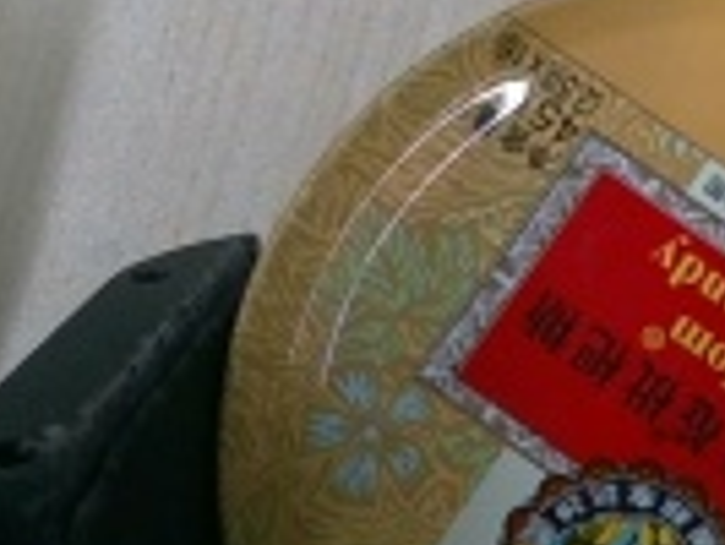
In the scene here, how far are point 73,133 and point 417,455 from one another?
0.049 meters

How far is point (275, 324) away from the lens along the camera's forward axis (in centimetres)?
7.6

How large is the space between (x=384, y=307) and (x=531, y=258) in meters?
0.013

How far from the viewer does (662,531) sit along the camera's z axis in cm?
8.2

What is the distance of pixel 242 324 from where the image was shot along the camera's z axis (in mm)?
79

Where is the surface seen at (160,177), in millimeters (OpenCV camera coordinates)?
(-18, -9, 113)

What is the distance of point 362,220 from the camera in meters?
0.076

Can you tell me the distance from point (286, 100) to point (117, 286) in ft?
0.094

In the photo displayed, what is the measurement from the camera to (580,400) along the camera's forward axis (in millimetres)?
83

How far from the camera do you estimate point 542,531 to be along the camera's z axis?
83 millimetres

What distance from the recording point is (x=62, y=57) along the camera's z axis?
11.5 cm

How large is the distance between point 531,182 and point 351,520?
0.027m

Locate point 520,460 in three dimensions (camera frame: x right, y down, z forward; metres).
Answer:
(0.011, 0.013, 0.084)

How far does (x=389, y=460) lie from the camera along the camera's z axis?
8.5cm

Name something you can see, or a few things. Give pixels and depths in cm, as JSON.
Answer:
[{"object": "round gold candy tin", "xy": [716, 433], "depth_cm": 8.1}]
